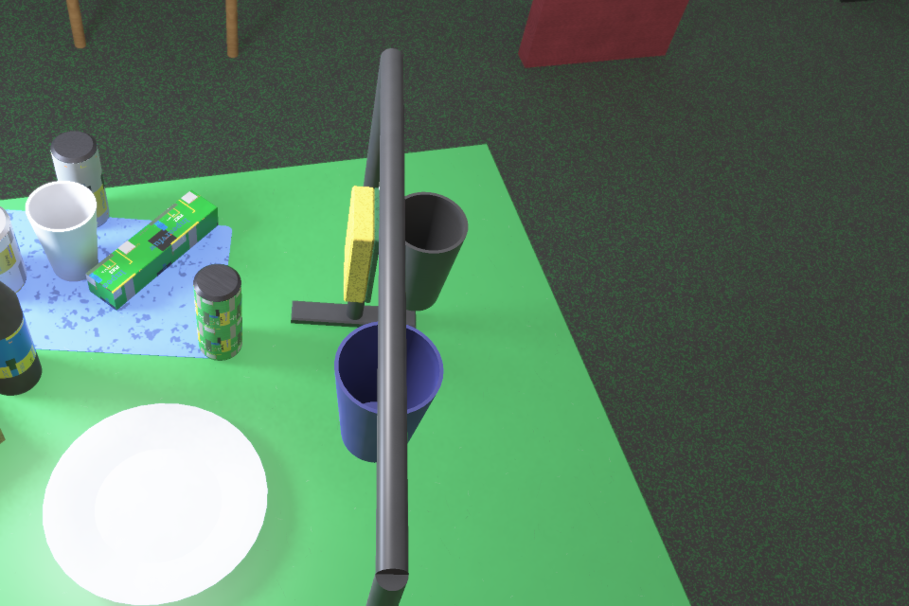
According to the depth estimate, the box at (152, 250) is 1.21 m from the camera.
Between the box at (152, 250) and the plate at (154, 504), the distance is 0.33 m.
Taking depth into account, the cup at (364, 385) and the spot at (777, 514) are 1.49 m apart.
